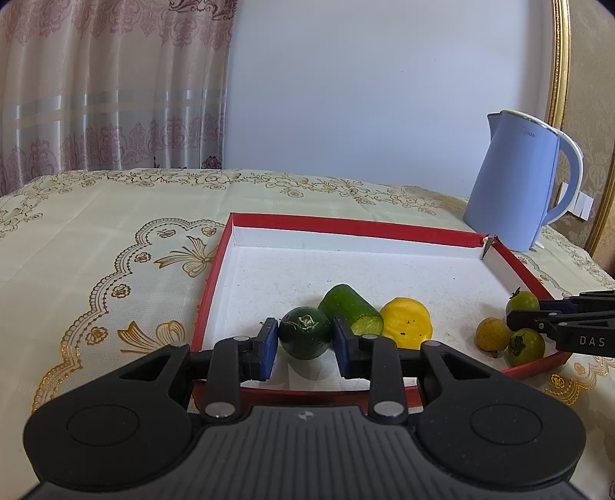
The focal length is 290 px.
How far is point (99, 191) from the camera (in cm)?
36.1
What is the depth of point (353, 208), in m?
0.426
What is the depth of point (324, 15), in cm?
81.1
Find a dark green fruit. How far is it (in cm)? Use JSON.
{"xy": [305, 332], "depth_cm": 14.2}
